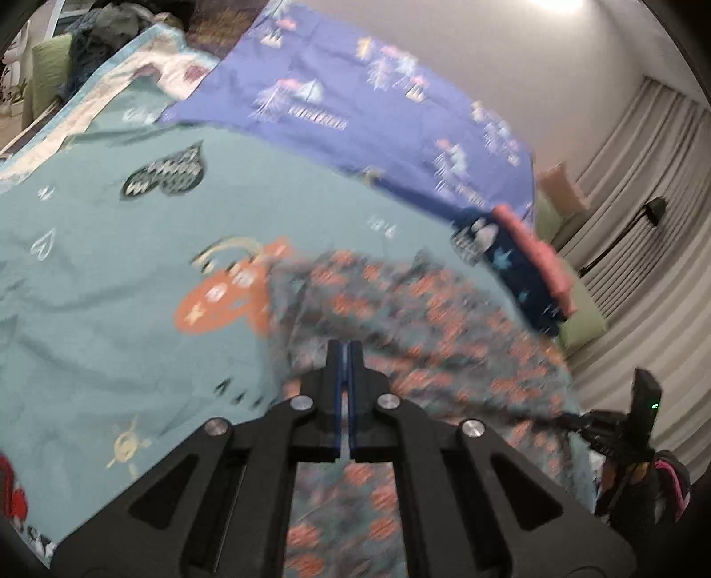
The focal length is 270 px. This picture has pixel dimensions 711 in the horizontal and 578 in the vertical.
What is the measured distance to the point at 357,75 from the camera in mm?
811

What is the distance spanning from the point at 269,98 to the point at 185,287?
26.81 inches

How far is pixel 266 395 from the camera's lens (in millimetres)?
180

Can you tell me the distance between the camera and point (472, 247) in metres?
0.556

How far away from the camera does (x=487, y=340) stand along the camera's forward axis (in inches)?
12.61

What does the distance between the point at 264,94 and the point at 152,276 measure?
68.4 cm

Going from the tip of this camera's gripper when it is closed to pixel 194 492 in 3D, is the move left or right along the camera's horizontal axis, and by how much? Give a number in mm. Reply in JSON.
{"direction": "left", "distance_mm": 32}

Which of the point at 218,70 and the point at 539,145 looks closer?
the point at 218,70

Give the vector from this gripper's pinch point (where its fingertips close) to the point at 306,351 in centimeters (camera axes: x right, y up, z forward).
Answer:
(-2.7, -1.6, 5.9)

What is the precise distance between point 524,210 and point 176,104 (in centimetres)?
144.0

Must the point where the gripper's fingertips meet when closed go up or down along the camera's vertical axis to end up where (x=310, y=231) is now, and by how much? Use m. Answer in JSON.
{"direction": "up", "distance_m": 0.095}

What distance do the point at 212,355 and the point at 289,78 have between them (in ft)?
2.966

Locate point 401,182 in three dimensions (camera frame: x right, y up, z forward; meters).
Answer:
(0.155, 0.265, 0.700)

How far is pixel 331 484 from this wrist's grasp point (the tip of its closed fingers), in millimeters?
96

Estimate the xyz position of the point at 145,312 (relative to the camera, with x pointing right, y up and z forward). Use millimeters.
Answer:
(-188, -30, 209)

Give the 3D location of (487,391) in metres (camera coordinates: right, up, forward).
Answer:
(0.149, -0.115, 0.240)

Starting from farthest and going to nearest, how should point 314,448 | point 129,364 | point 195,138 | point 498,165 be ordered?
point 498,165 > point 195,138 > point 129,364 > point 314,448

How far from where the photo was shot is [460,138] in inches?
37.53

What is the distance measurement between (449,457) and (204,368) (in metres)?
0.188

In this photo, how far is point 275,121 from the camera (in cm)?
61.4

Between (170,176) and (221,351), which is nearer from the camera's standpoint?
(221,351)

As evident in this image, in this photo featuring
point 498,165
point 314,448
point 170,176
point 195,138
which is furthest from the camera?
point 498,165

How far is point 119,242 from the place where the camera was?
25.3 cm

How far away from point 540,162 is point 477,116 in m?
0.595

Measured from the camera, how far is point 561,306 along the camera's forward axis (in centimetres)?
43.5

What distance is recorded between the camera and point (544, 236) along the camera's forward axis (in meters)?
1.273

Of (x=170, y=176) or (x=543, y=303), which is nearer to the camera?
(x=170, y=176)
